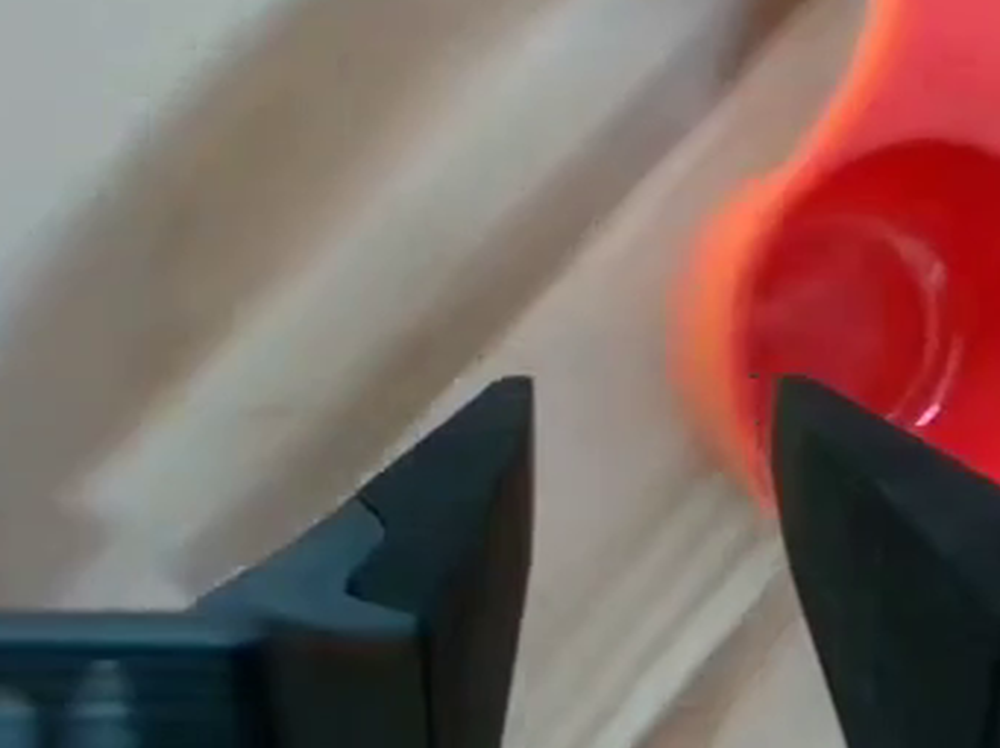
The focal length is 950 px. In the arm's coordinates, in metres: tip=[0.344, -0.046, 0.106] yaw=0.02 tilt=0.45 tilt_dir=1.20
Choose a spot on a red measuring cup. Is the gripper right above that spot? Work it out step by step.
Red measuring cup: at (922, 321)
Spot straight below the gripper: (535, 370)
Gap right in the image ≈ 0.087 m
Gap up in the image ≈ 0.011 m
Image right, in the arm's axes = (cos(yaw), sin(yaw)) = (cos(0.02), sin(0.02)) = (1.000, 0.020)
Image up, in the arm's axes = (-sin(yaw), cos(yaw)) = (-0.020, 1.000)
Move = gap right × image right + gap up × image up = 0.087 × (1.000, 0.020) + 0.011 × (-0.020, 1.000) = (0.087, 0.013) m
Goal = tip + move = (0.344, -0.046) + (0.087, 0.013) = (0.431, -0.033) m
Distance to move = √(0.087² + 0.013²) = 0.088 m
Lined up (within 0.02 m)? 0.088 ≥ 0.02, so no
